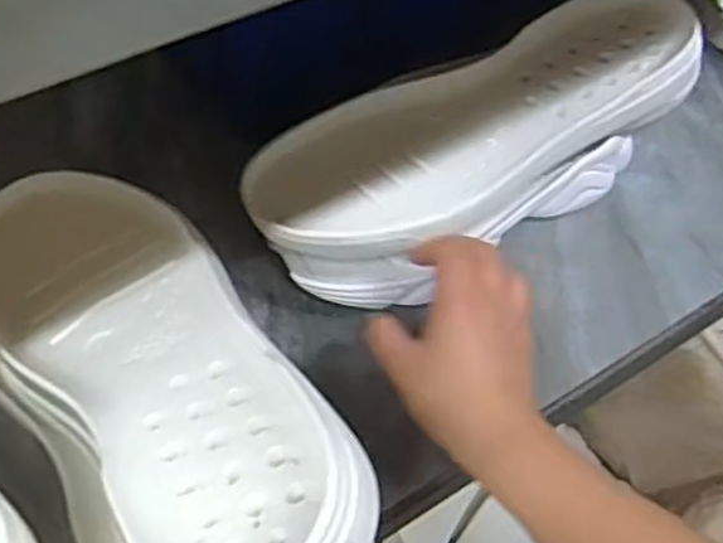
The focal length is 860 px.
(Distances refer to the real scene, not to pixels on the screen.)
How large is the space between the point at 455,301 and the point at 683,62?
0.22m

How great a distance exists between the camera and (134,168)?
2.011 ft

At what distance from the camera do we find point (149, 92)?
675mm

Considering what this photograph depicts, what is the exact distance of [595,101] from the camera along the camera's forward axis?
1.703 feet

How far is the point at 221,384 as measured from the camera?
37.2 centimetres

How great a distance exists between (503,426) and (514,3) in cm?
37.7

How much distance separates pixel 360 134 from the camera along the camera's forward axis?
0.54m

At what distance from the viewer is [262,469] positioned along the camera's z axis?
0.34 meters

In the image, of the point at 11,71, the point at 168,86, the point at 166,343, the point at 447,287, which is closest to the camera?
the point at 11,71

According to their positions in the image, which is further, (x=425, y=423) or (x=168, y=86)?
(x=168, y=86)

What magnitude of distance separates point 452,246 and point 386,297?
2.76 inches

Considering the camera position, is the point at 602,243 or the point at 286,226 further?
the point at 602,243

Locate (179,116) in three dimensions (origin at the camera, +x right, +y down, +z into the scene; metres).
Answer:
(-0.139, -0.119, 0.658)

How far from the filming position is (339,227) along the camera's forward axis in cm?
50.3

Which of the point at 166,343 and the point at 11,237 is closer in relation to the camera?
the point at 166,343

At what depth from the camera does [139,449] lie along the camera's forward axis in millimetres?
366

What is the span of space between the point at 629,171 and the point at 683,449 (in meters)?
0.69

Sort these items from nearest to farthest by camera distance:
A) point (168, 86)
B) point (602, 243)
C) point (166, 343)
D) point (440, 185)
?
1. point (166, 343)
2. point (440, 185)
3. point (602, 243)
4. point (168, 86)

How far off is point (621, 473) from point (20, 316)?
3.441ft

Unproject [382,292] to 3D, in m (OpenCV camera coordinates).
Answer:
(0.013, 0.013, 0.533)

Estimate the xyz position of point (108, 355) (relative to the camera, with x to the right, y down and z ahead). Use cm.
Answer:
(-12.0, 4.0, 41.3)

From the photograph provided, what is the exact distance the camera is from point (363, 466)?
1.053 ft

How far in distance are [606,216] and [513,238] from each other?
70 mm
